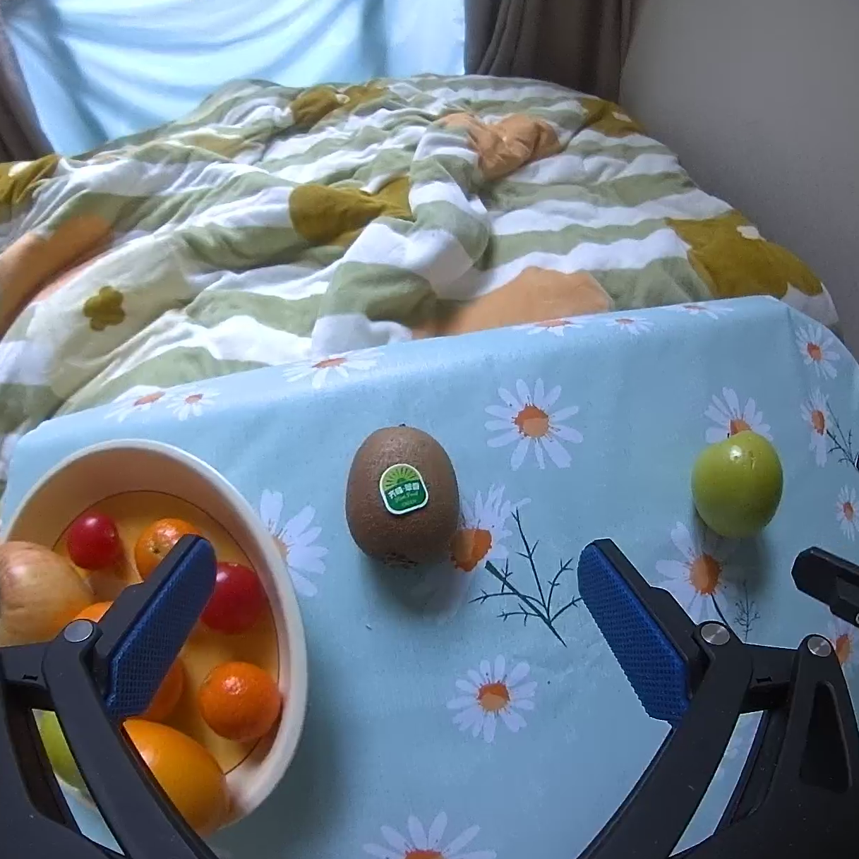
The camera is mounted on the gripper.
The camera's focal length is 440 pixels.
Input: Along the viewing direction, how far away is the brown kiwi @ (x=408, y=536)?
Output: 17.2 cm.
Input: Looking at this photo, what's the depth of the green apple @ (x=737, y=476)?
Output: 16.0 cm.
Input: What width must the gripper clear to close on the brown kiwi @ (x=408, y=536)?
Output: 4.8 cm.
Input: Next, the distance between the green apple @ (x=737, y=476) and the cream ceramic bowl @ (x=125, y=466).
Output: 30.7 cm.
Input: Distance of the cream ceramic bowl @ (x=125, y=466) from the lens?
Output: 19.5 cm.
